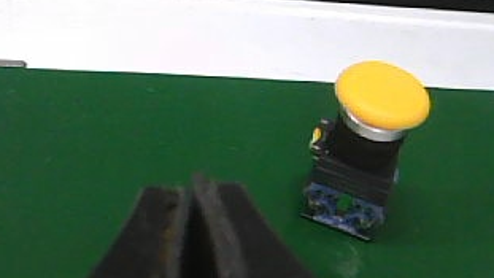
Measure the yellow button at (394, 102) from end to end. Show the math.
Actual size ≈ 3.9 cm
Endpoints: (340, 75), (426, 118)
Size in the image = √((426 − 340)² + (118 − 75)²) = 96 px
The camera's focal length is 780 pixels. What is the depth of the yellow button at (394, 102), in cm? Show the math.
Distance from the camera = focal length × actual size / size in the image = 780 × 3.9 / 96 = 31.7 cm
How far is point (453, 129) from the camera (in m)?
0.42
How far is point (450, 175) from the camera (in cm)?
39.3
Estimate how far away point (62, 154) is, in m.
0.37
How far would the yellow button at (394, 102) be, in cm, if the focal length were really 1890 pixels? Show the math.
Distance from the camera = focal length × actual size / size in the image = 1890 × 3.9 / 96 = 76.8 cm
